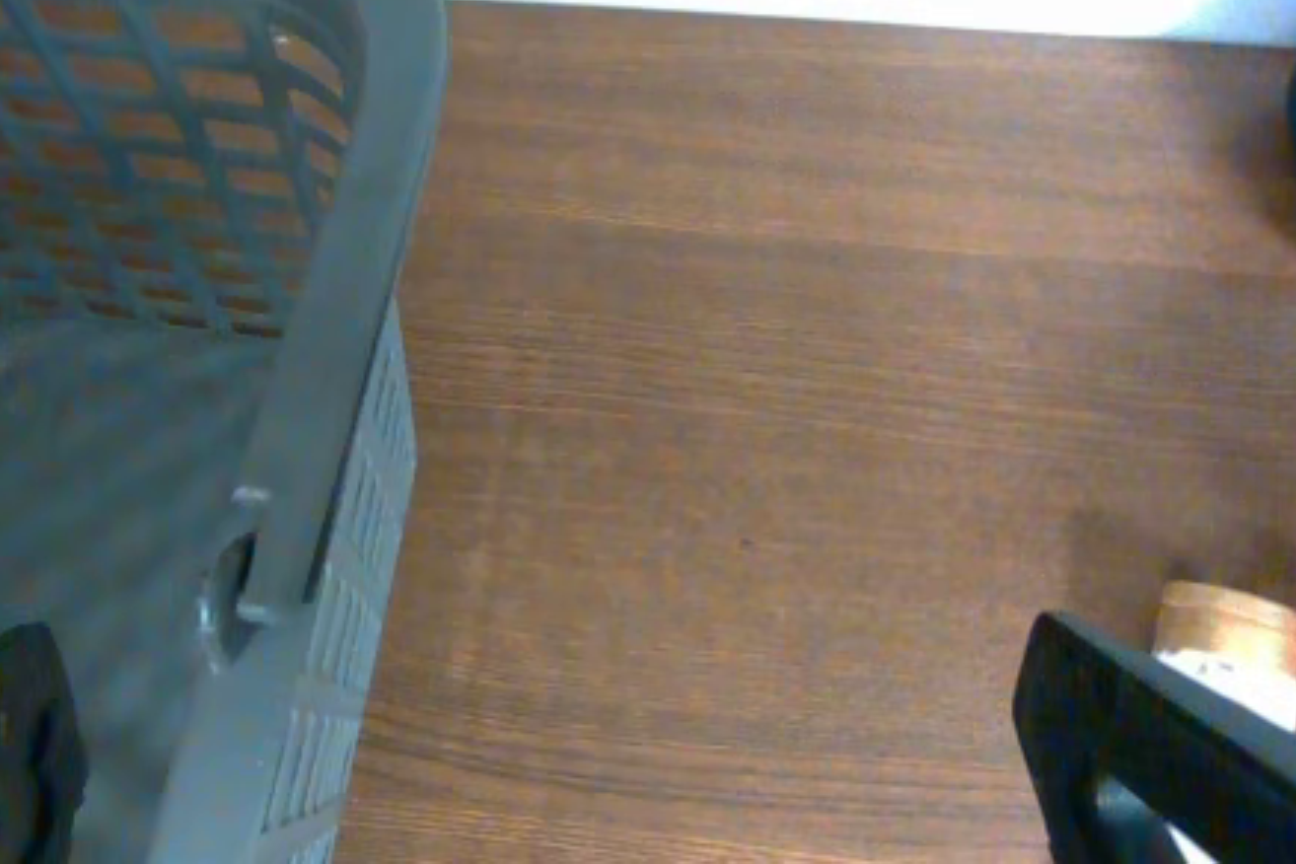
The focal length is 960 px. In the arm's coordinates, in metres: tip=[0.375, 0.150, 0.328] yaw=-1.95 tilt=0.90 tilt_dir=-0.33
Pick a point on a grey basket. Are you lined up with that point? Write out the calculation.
Grey basket: at (170, 187)
Going straight down, the gripper lands at: (586, 765)
Offset right in the image ≈ -0.148 m
Offset up in the image ≈ 0.184 m
Image right, in the arm's axes = (cos(yaw), sin(yaw)) = (cos(-1.95), sin(-1.95)) = (-0.370, -0.929)
Image up, in the arm's axes = (-sin(yaw), cos(yaw)) = (0.929, -0.370)
Move = offset right × image right + offset up × image up = -0.148 × (-0.370, -0.929) + 0.184 × (0.929, -0.370) = (0.226, 0.069) m
New position = tip + move = (0.375, 0.150) + (0.226, 0.069) = (0.601, 0.219) m
Length of the move = √(0.226² + 0.069²) = 0.236 m
Lined up (within 0.02 m)? 0.236 ≥ 0.02, so no
